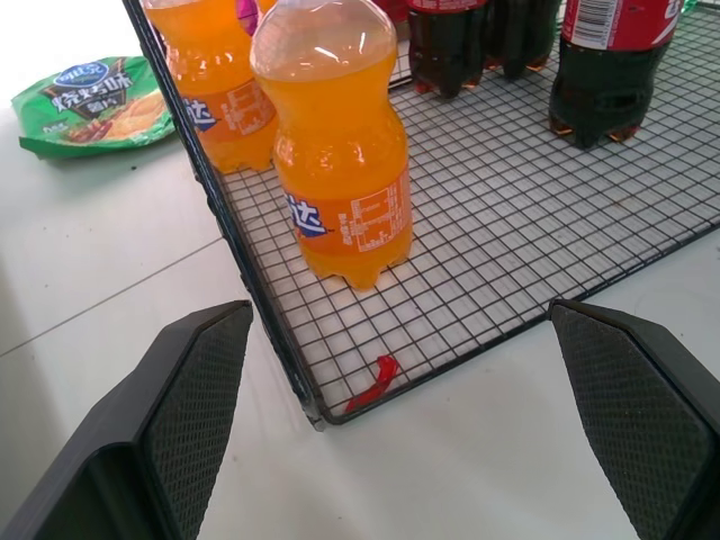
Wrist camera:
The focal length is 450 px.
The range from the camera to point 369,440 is 7.3 in.
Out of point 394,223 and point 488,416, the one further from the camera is point 394,223.
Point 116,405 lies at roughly 2.5 in from the camera.
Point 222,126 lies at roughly 11.9 in from the camera.
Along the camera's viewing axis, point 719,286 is 8.3 in out.
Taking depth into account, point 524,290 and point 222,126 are 8.7 in apart.
